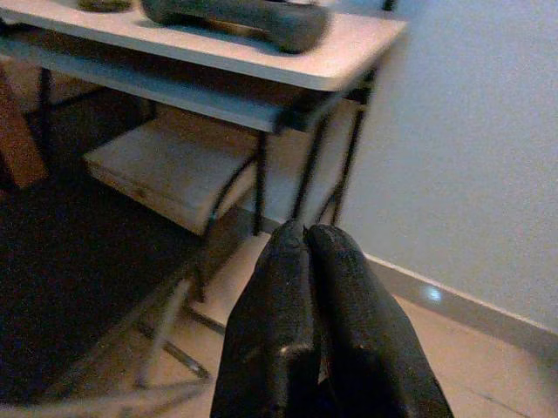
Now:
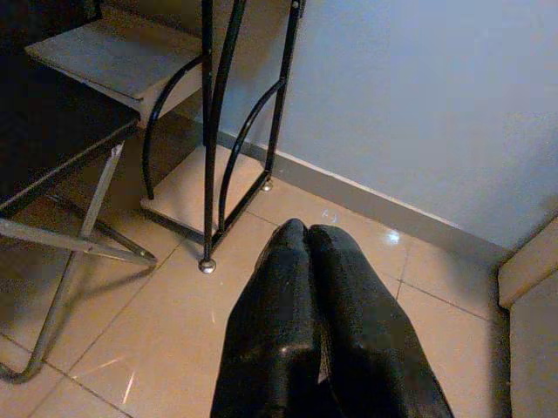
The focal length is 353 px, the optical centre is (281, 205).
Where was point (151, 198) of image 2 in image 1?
[202, 301]
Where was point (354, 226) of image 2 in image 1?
[424, 326]
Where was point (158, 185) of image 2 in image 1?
[209, 287]
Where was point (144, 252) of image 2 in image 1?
[197, 366]
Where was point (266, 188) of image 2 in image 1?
hidden
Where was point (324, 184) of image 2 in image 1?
[386, 276]
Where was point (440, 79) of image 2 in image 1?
[527, 178]
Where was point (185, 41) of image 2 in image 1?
[241, 139]
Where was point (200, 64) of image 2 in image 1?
[255, 161]
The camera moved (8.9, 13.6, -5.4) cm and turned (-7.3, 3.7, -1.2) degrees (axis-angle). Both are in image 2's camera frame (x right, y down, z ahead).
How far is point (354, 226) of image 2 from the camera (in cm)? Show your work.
Same point in image 1: (424, 326)
Lens distortion: small
Without the rotation = (424, 326) rotated by (7.3, -3.7, 1.2) degrees = (392, 278)
Parallax in y = 278 - 226 = 52 px
Pixels from centre = 278 - 205 = 73 px
Depth = (focal length * move down - pixels from centre * move ahead) / parallax = (353 * 13.6 - 73 * (-5.4)) / 52 = (4800.8 - (-394.2)) / 52 = 5195 / 52 = 99.9 cm
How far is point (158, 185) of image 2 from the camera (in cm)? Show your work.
Same point in image 1: (209, 287)
Lens distortion: small
Without the rotation = (209, 287) rotated by (7.3, -3.7, 1.2) degrees = (185, 240)
Parallax in y = 240 - 185 = 55 px
Pixels from centre = 240 - 205 = 35 px
Depth = (focal length * move down - pixels from centre * move ahead) / parallax = (353 * 13.6 - 35 * (-5.4)) / 55 = (4800.8 - (-189)) / 55 = 4989.8 / 55 = 90.7 cm
